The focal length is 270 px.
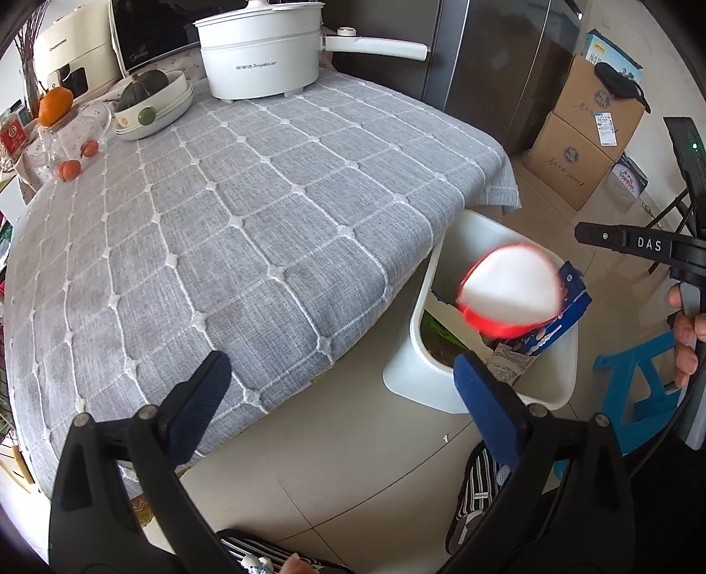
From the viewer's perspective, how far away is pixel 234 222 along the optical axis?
235 mm

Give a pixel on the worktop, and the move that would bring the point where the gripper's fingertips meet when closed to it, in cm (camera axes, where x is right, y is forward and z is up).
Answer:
[247,212], offset (-8.9, 11.2, 9.7)

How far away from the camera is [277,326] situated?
0.624 feet

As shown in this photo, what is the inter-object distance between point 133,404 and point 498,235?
0.443 metres

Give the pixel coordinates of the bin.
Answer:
(424, 309)

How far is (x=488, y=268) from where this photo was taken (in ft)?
0.966

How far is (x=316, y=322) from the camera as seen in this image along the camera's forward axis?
0.659 feet

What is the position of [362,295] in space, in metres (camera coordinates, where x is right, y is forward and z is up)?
(0.016, 0.214, -0.013)

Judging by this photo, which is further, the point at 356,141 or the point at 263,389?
the point at 356,141

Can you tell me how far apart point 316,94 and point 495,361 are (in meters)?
0.489

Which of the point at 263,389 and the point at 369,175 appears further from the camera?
the point at 369,175

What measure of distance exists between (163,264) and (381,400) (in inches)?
15.94

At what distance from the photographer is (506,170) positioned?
35.4 centimetres

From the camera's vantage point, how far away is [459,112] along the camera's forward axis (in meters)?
0.522

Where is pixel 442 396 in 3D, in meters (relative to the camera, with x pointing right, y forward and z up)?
(0.148, 0.351, -0.173)

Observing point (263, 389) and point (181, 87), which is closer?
point (263, 389)

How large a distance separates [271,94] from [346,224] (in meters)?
0.320

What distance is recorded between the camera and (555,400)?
207 millimetres

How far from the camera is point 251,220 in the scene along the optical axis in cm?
23.8
